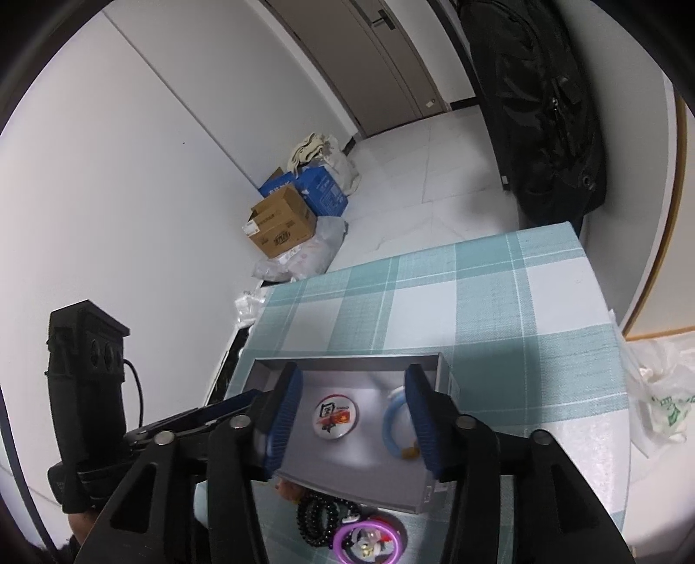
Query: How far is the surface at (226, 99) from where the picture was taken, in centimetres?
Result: Approximately 104.7 centimetres.
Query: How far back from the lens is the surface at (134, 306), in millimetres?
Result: The depth is 730 millimetres.
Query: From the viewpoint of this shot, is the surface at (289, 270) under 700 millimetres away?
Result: No
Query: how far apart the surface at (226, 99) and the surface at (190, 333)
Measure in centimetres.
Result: Straight line: 125.7 centimetres.
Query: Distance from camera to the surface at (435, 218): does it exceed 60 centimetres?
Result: Yes
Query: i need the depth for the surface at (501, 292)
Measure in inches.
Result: The depth is 8.6 inches.
